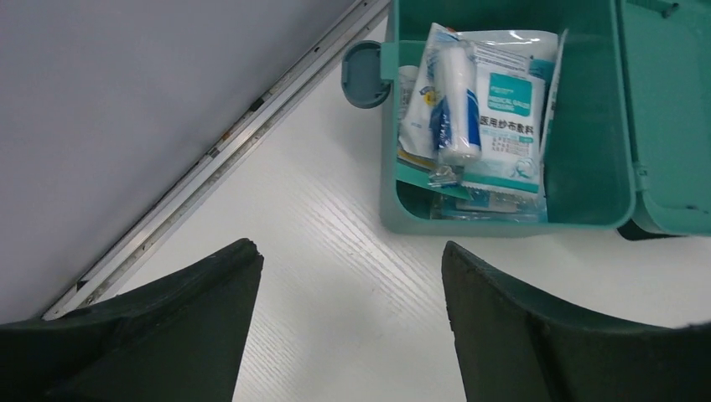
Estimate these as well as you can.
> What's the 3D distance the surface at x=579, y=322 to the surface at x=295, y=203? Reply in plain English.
Approximately 11.8 inches.
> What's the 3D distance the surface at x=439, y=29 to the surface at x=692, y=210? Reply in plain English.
Approximately 9.2 inches.
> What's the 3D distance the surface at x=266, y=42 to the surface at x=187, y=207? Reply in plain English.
Approximately 6.9 inches.
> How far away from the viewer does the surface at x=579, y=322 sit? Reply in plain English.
The surface at x=579, y=322 sits about 2.7 inches away.
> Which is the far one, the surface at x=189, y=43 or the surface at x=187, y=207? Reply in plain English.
I think the surface at x=187, y=207.
